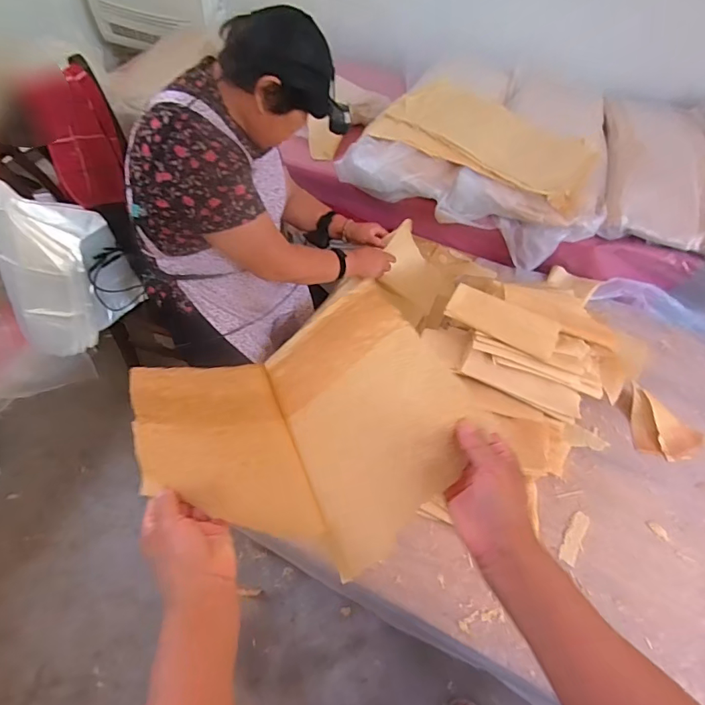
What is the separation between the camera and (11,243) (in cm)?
104.9

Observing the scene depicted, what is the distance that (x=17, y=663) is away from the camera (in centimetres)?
124.3

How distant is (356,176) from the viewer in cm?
137.5

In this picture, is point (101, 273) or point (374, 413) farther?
point (101, 273)

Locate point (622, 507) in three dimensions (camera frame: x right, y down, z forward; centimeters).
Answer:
(58.1, 33.3, 97.3)

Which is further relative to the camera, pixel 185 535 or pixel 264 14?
pixel 264 14

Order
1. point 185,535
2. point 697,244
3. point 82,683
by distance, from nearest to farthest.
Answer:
point 185,535
point 82,683
point 697,244

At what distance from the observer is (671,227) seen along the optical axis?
1.363 m

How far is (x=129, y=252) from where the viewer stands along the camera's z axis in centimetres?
133.4

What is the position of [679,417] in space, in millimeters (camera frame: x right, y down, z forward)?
(801, 158, 1108)

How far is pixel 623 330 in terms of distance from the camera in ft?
4.102

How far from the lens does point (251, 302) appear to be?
117.1 centimetres

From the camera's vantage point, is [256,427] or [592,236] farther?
[592,236]

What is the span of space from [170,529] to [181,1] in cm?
241.0

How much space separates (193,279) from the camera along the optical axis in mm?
1113

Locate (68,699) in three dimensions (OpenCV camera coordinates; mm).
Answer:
(-699, 853, 1113)

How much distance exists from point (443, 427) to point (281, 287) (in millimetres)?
875

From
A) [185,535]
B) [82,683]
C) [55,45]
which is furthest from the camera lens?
[55,45]

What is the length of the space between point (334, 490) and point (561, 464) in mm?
729

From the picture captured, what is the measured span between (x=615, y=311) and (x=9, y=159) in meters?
1.611

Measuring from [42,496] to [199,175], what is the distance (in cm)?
116.9

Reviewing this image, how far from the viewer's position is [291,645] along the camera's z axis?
1.223 metres

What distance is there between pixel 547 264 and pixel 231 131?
3.146 ft
